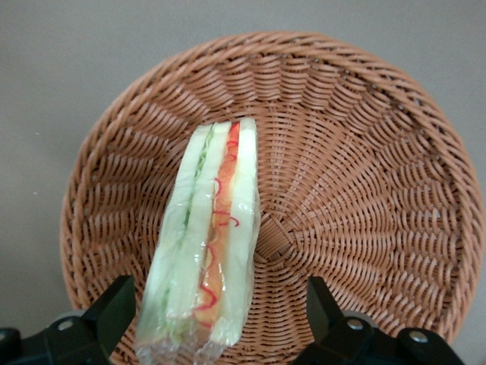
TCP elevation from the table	97 mm
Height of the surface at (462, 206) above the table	61 mm
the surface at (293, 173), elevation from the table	18 mm
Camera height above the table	252 mm
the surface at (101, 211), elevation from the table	39 mm
